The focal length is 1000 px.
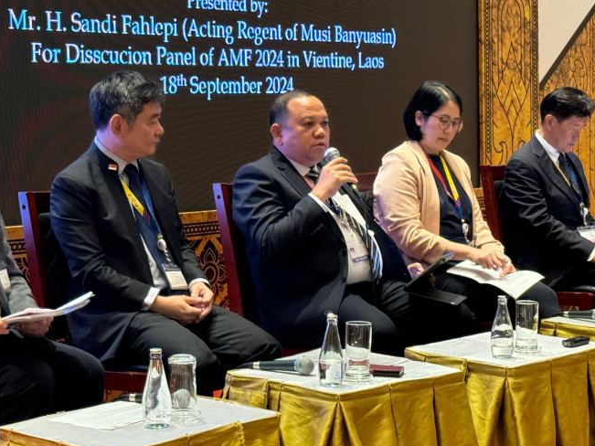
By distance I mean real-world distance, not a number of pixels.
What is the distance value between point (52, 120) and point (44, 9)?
0.47 metres

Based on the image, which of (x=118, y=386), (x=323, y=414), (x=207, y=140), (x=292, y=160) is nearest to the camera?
(x=323, y=414)

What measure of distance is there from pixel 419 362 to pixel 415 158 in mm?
1469

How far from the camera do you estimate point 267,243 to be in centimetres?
363

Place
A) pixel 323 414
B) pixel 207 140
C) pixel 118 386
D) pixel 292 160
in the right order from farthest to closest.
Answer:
pixel 207 140, pixel 292 160, pixel 118 386, pixel 323 414

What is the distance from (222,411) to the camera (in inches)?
98.4

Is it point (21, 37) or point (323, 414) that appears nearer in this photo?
point (323, 414)

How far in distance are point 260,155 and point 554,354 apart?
2.32 meters

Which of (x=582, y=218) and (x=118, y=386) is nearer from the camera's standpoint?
(x=118, y=386)

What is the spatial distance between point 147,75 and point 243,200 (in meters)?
1.21

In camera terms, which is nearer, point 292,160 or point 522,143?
point 292,160

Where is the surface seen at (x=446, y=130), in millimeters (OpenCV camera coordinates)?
(654, -407, 4381)

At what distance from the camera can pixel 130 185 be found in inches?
138

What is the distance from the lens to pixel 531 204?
15.7 feet

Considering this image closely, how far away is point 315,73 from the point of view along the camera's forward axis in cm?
535

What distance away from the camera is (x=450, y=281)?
4.21 metres

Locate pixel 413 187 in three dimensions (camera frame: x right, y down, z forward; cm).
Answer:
(49, -15, 425)

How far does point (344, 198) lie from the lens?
398 cm

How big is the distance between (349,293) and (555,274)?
1330mm

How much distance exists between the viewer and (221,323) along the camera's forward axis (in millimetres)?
3489

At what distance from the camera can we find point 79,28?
4.42 meters

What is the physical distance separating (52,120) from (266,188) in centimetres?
117

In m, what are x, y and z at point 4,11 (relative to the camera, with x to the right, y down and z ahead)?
(-1.22, -0.88, 4.18)
